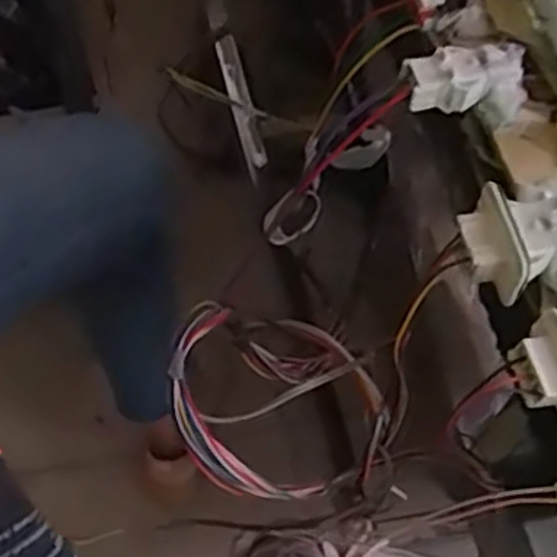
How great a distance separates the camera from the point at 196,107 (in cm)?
142.1

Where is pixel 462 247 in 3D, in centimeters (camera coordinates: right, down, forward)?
(6.9, -1.1, 31.7)

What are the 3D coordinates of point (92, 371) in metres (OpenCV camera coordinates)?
(-0.232, 0.115, 0.990)

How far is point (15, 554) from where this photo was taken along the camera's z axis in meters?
0.265

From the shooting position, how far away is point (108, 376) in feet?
3.236

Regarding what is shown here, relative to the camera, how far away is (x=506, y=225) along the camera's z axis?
31.0 cm

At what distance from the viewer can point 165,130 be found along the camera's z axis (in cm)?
148.8

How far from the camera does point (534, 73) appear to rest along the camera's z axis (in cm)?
38.2

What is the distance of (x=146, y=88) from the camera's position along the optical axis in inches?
58.45

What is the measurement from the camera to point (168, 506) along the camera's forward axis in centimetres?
103.6

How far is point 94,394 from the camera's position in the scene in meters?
0.999

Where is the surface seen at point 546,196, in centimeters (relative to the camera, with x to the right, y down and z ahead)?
(10.6, -3.2, 34.0)
